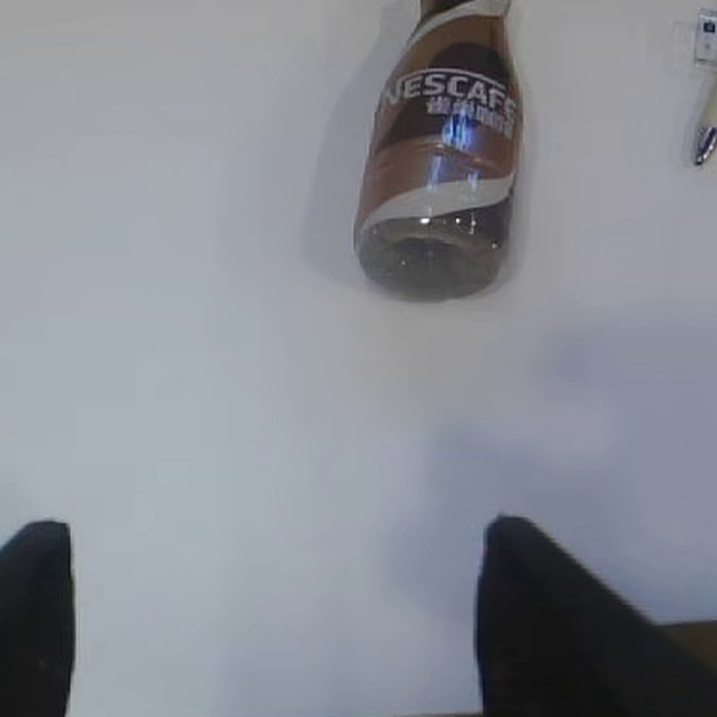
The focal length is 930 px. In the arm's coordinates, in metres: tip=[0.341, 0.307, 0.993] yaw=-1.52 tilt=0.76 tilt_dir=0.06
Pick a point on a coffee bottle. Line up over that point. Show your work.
Coffee bottle: pixel (432, 227)
Going straight down, the gripper lands at: (271, 674)
Gap right in the picture ≈ 0.056 m
Gap up in the picture ≈ 0.146 m
Picture right, in the arm's axes = (cos(yaw), sin(yaw)) = (cos(-1.52), sin(-1.52)) = (0.051, -0.999)
Picture up, in the arm's axes = (-sin(yaw), cos(yaw)) = (0.999, 0.051)
Move = gap right · picture right + gap up · picture up = 0.056 · (0.051, -0.999) + 0.146 · (0.999, 0.051) = (0.149, -0.048) m
Goal = tip + move = (0.341, 0.307) + (0.149, -0.048) = (0.490, 0.259) m
Distance to move = √(0.149² + (-0.048)²) = 0.157 m
Lined up before the move (within 0.02 m)? 0.157 ≥ 0.02, so no
